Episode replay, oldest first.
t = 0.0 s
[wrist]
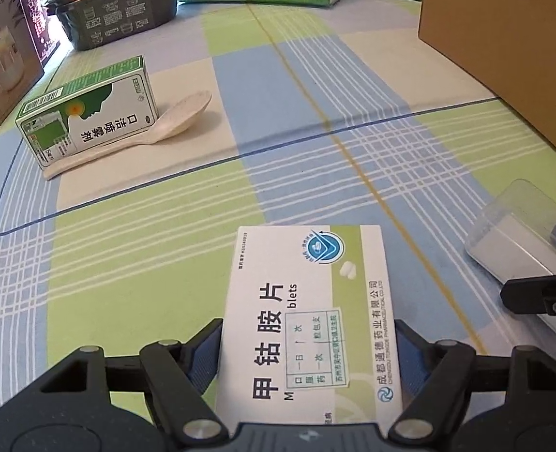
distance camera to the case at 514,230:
0.16 meters.
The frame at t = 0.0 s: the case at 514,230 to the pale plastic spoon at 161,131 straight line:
0.25 meters.
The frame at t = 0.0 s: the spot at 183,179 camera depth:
0.24 meters.
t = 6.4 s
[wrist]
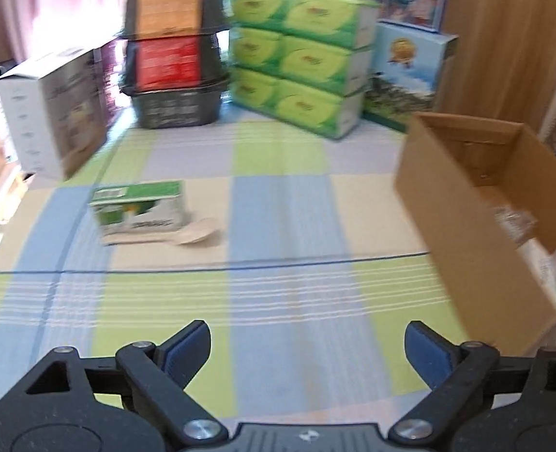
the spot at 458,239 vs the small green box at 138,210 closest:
The spot at 458,239.
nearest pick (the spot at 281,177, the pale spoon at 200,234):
The pale spoon at 200,234.
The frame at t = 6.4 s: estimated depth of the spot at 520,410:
0.05 meters.
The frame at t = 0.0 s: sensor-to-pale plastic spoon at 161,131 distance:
0.27 meters.
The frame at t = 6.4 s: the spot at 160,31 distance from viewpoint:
0.50 meters.
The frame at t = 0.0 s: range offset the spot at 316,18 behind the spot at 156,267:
0.22 meters.
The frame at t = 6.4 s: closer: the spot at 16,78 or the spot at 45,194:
The spot at 16,78.
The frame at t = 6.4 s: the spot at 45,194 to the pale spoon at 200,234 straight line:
0.29 meters.
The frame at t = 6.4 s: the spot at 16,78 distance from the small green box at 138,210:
0.30 meters.
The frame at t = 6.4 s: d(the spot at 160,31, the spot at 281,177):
0.31 meters.
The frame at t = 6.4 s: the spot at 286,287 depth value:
0.39 meters.
